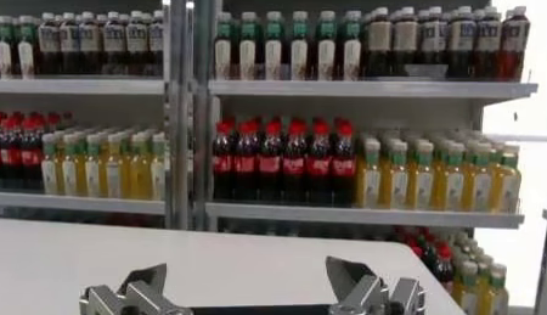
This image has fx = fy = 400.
How much distance lies between the spot at column 242, row 196 and the spot at column 52, row 136, point to point, in meters?
=> 0.63 m
Distance between the spot at column 110, row 147 and the spot at column 147, row 168 please
Give it in meters.
=> 0.13 m
Is the spot at column 242, row 196 more than 0.7 m from where the picture was taken? Yes or no?
=> yes
